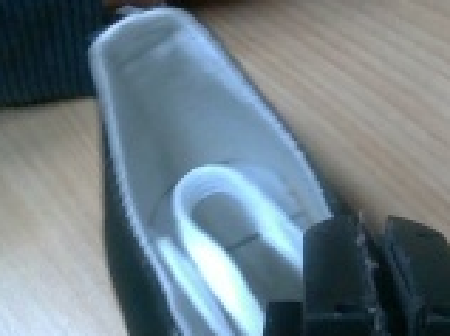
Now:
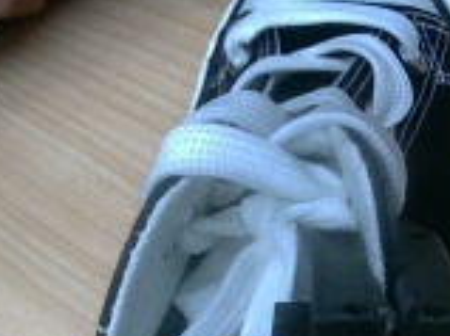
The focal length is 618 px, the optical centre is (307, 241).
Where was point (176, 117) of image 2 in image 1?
[390, 78]
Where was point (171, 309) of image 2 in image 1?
hidden
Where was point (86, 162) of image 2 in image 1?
[301, 106]
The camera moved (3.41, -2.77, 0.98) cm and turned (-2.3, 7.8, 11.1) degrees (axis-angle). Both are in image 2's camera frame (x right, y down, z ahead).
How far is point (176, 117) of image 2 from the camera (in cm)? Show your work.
Match in image 1: (390, 78)
Lens distortion: small
Without the rotation = (390, 78) rotated by (2.3, -7.8, -11.1) degrees = (271, 47)
Disparity in x = 271 − 176 = 95 px
Pixels from centre = 271 − 307 = -36 px
Depth = (focal length × move right − pixels from centre × move ahead) / disparity = (618 × 3.41 − (-36) × 0.98) / 95 = (2107.38 − (-35.28)) / 95 = 2142.66 / 95 = 22.6 cm
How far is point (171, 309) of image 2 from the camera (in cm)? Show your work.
Match in image 1: hidden, so can't triangulate
Depth ≈ 13.4 cm
